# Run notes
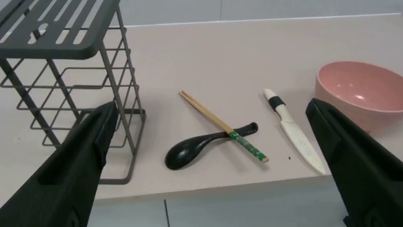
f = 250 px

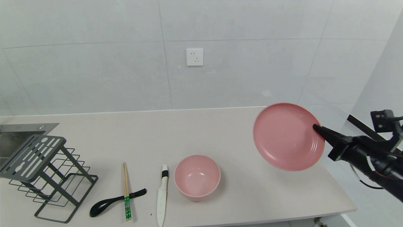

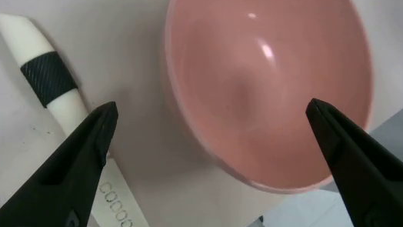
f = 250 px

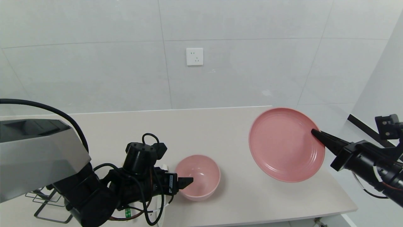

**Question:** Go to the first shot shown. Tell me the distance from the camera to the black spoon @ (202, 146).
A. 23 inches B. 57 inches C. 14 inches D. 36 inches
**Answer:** C. 14 inches

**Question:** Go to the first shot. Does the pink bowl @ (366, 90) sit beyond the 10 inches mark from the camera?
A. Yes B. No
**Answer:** A. Yes

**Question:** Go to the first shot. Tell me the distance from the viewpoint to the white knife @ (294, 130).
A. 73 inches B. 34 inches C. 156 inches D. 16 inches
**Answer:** D. 16 inches

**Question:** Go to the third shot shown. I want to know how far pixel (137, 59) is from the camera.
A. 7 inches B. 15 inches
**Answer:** A. 7 inches

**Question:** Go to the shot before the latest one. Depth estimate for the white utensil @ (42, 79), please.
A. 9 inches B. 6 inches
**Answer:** B. 6 inches

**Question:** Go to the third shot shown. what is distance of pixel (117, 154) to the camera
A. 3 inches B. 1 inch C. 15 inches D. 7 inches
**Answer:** D. 7 inches

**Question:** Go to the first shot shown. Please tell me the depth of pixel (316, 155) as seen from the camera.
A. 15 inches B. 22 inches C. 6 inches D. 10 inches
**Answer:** A. 15 inches

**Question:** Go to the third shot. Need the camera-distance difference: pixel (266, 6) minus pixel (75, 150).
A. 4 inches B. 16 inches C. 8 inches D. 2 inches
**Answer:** A. 4 inches

